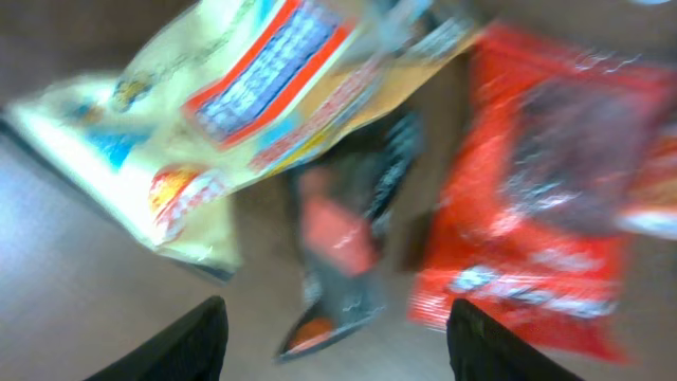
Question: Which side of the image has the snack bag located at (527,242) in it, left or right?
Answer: Right.

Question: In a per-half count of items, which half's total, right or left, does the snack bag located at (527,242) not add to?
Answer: Left.

